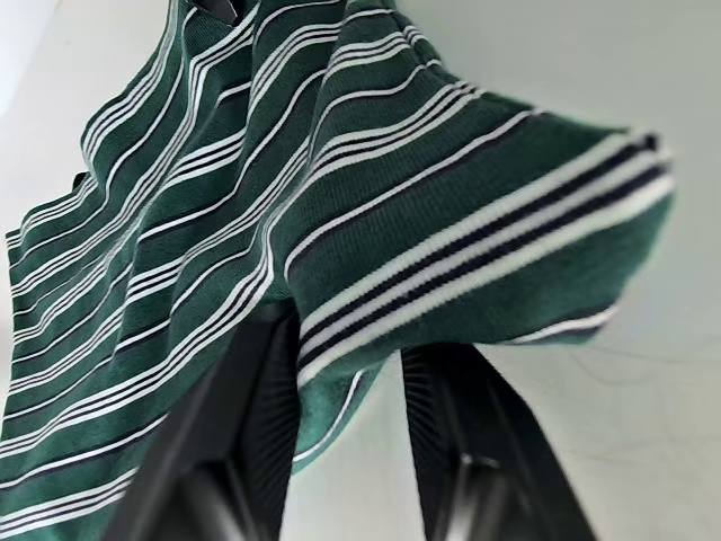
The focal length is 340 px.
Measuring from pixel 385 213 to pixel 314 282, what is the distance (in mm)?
22

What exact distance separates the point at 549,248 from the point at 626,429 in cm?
6.4

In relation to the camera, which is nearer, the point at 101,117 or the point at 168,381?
the point at 168,381

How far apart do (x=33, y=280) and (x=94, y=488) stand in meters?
0.22

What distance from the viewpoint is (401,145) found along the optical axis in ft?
0.28

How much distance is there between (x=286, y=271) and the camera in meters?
0.09

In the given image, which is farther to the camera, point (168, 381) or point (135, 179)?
point (135, 179)

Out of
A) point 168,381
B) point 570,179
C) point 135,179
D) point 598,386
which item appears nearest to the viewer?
point 570,179

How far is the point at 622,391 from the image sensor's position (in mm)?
91

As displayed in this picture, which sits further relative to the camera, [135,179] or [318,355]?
[135,179]

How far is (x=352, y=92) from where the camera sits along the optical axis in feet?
0.34

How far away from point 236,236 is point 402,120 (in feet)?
0.28

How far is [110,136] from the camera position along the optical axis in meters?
0.22

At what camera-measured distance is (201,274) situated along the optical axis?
140 mm

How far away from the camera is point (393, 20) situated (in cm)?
11.5

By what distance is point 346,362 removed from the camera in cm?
6.9

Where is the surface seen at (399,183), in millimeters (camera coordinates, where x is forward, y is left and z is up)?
(78, -8, 25)

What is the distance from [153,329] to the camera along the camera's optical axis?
15.4 centimetres

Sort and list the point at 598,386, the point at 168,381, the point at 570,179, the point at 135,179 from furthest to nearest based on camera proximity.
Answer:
the point at 135,179
the point at 168,381
the point at 598,386
the point at 570,179

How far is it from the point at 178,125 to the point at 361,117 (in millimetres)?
150

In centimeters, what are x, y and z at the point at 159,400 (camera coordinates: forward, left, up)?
(13.3, 7.9, -4.3)

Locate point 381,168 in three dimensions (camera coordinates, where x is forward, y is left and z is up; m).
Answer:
(0.083, -0.004, 0.030)

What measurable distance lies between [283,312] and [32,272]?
312mm
